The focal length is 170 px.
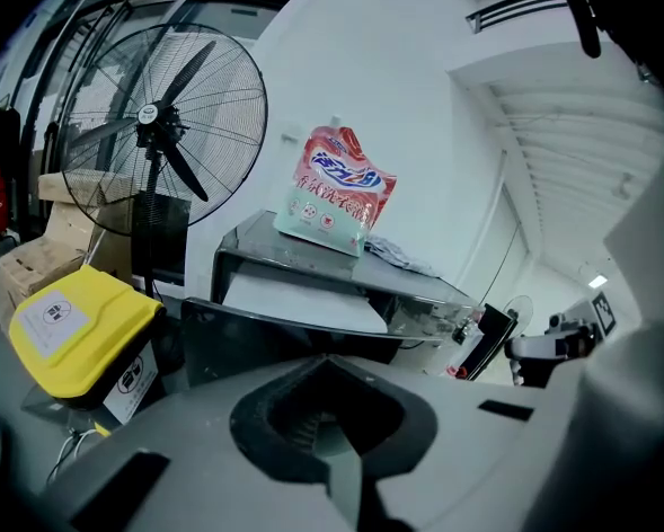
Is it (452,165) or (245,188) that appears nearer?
(245,188)

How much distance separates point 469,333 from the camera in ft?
1.02

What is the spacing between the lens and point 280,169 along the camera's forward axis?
75.5 centimetres

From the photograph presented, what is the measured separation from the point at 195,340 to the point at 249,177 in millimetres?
847

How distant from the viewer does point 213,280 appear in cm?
14.9

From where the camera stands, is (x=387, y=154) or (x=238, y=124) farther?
(x=387, y=154)

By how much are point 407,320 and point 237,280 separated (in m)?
0.23

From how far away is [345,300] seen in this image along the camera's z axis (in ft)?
0.62

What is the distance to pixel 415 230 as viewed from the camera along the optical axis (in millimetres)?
1110

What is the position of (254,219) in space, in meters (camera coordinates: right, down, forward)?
(-0.161, -0.098, 0.328)

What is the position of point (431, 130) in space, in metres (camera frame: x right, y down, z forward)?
(0.661, -0.896, 0.863)

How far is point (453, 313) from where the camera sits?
0.28m

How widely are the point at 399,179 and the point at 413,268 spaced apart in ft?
2.59

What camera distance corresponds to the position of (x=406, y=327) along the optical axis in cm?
23.3

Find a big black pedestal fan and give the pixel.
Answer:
(162, 120)

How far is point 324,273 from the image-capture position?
0.536 ft

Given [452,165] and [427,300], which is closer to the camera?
[427,300]

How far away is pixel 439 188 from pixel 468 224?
553 mm

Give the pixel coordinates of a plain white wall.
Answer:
(416,115)
